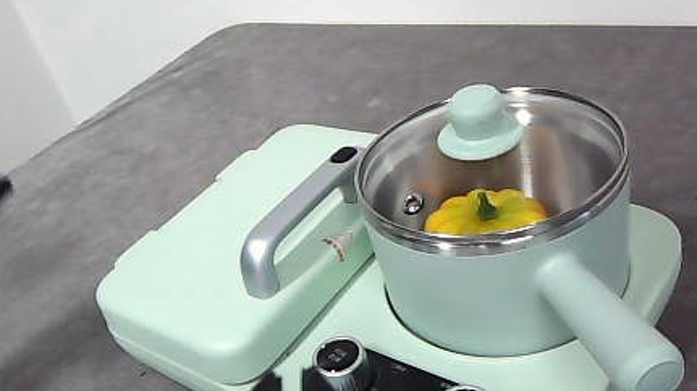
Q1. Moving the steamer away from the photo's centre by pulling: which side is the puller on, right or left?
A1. right

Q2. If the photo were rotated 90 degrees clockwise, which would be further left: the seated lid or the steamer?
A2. the steamer

